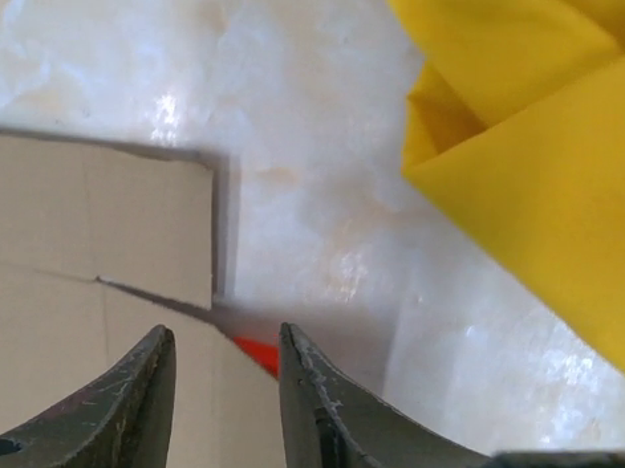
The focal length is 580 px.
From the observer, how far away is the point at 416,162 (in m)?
0.15

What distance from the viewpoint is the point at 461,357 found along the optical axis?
19.8cm

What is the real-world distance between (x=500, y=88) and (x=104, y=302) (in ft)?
0.57

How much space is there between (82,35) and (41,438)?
0.17 m

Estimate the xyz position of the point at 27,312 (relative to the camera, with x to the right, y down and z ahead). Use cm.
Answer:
(-13.4, 3.7, 25.4)

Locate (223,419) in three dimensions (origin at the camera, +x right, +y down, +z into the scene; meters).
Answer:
(-0.038, 0.079, 0.238)

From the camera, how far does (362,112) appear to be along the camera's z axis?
0.18 meters

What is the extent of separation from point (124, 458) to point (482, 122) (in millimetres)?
128

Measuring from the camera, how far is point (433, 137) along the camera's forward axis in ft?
0.54

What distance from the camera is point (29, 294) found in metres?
0.25

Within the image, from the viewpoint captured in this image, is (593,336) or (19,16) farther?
(19,16)

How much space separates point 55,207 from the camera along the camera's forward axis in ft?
0.76

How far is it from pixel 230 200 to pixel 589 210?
114mm

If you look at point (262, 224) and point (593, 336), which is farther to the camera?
point (262, 224)

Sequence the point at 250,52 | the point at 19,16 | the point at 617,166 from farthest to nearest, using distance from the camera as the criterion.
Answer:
the point at 19,16 > the point at 250,52 > the point at 617,166

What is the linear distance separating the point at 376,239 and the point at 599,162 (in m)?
0.07

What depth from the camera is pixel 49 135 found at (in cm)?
22.1

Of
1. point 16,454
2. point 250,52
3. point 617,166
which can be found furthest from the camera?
point 250,52

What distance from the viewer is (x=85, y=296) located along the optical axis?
0.788 feet

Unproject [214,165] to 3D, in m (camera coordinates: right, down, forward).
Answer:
(-0.036, -0.024, 0.203)

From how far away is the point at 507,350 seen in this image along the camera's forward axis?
0.19m

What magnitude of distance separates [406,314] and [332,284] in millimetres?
27
